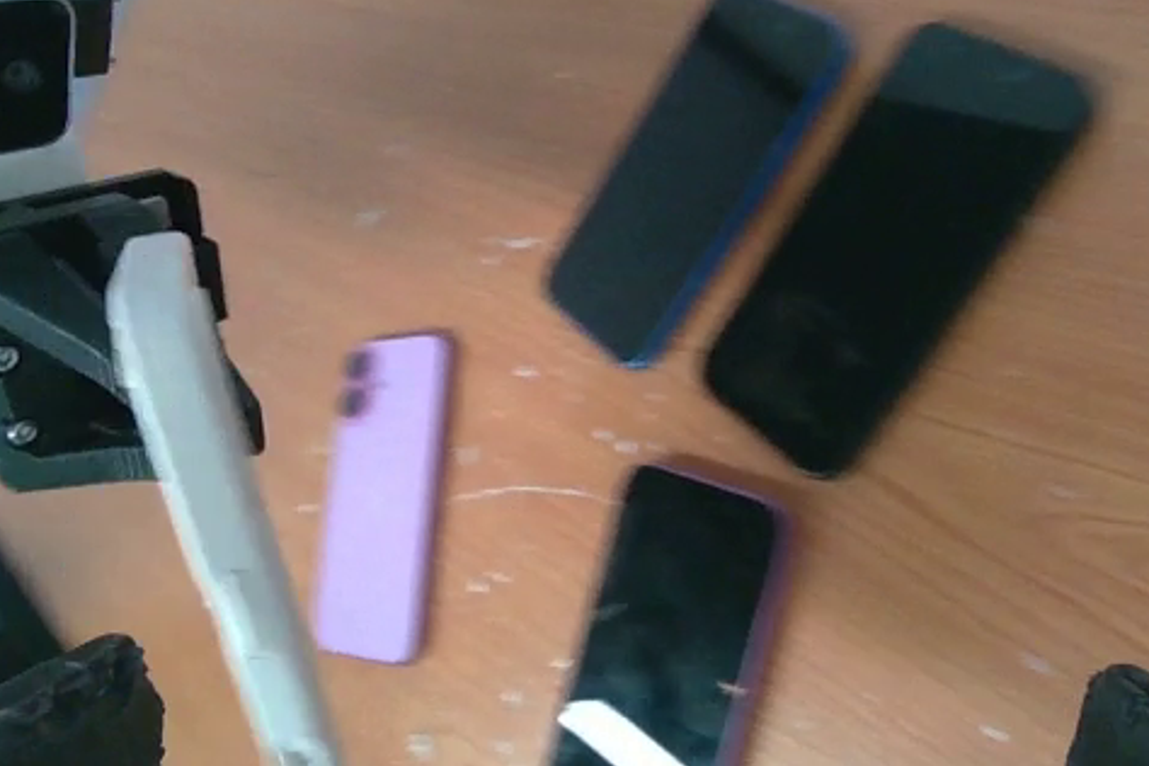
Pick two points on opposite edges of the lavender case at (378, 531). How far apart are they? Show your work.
True size ≈ 14.8 cm
Endpoints: (363, 657), (402, 335)
Apparent size = √((402 - 363)² + (657 - 335)²) = 324 px
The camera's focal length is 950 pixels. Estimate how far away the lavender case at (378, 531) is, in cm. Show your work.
Depth = focal length × true size / apparent size = 950 × 14.8 / 324 = 43.4 cm
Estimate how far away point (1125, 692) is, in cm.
8.7
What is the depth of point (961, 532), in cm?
28.2
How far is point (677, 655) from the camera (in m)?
0.322
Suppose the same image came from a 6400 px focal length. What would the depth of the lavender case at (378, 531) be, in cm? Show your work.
Depth = focal length × true size / apparent size = 6400 × 14.8 / 324 = 292.3 cm
